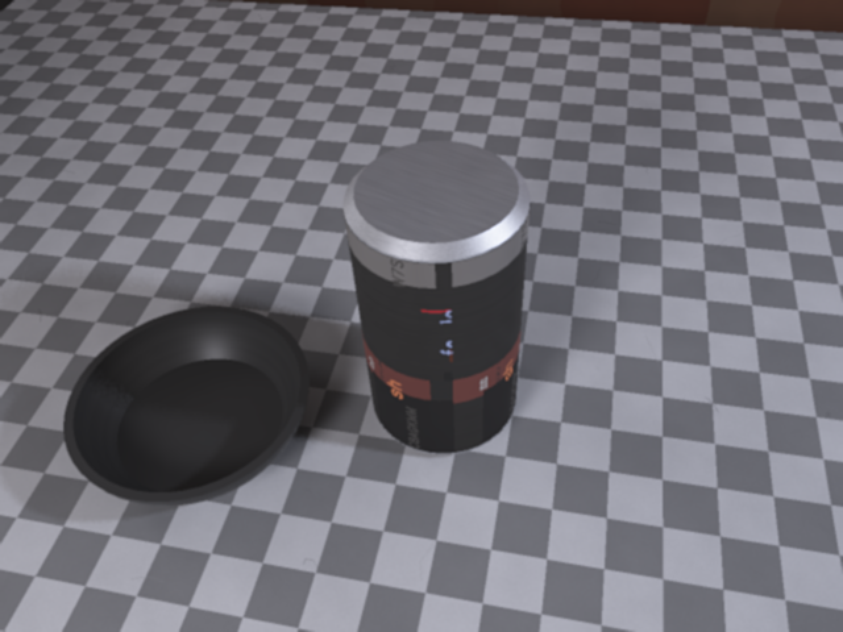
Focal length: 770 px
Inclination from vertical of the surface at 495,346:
0 deg
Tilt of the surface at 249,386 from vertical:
90 deg
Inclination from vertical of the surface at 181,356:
37 deg
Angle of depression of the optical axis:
47 deg
